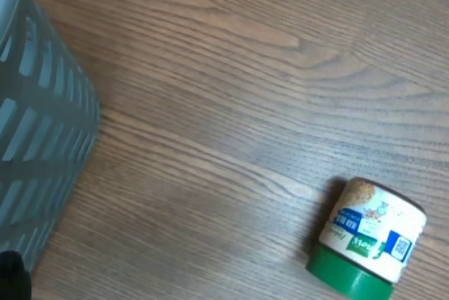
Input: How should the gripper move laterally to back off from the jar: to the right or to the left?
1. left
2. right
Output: 1. left
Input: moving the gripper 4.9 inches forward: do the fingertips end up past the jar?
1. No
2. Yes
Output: 1. No
